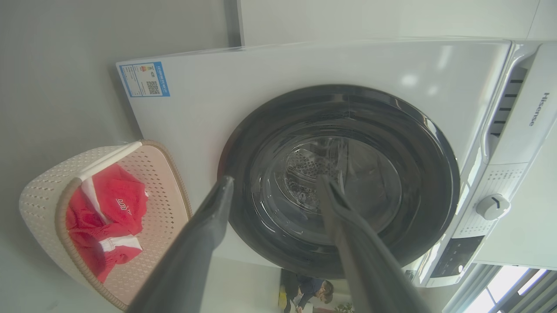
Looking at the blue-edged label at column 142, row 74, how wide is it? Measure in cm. Approximately 6.7 cm
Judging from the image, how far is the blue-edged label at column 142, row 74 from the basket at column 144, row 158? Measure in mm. Approximately 175 mm
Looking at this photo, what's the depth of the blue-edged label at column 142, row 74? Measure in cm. Approximately 43.3 cm
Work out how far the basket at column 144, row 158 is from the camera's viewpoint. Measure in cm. Approximately 45.0 cm
